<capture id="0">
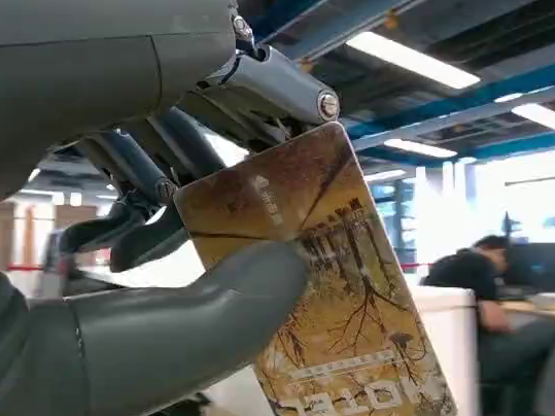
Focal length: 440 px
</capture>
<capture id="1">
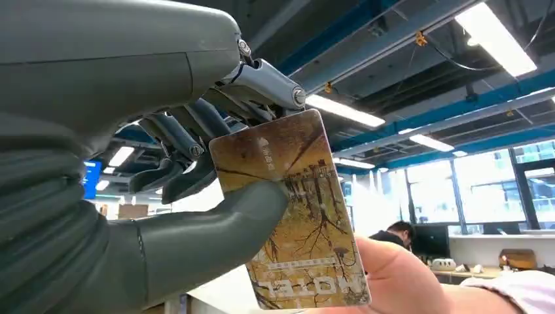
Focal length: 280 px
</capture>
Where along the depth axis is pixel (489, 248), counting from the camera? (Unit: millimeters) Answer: 1952 millimetres
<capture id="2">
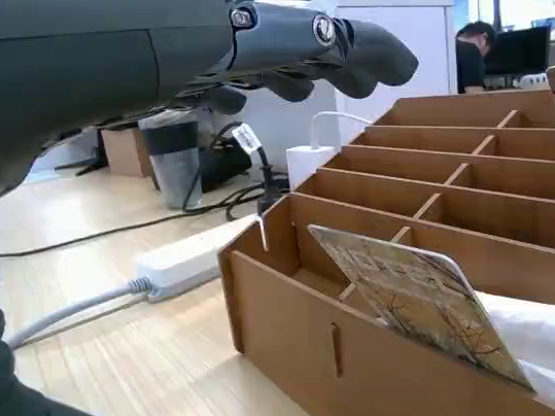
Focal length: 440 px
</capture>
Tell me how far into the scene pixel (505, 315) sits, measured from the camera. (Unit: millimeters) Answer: 146 millimetres
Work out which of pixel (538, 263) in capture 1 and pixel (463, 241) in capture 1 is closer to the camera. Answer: pixel (538, 263) in capture 1
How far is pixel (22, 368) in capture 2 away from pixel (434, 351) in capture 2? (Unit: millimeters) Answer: 275 millimetres
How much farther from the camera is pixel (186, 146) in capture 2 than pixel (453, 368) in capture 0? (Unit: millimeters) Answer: 284 millimetres
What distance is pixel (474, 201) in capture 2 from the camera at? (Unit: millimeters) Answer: 187 millimetres
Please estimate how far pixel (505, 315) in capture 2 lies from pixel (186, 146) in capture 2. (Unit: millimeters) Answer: 572 millimetres
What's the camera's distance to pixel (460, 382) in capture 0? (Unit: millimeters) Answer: 381 millimetres
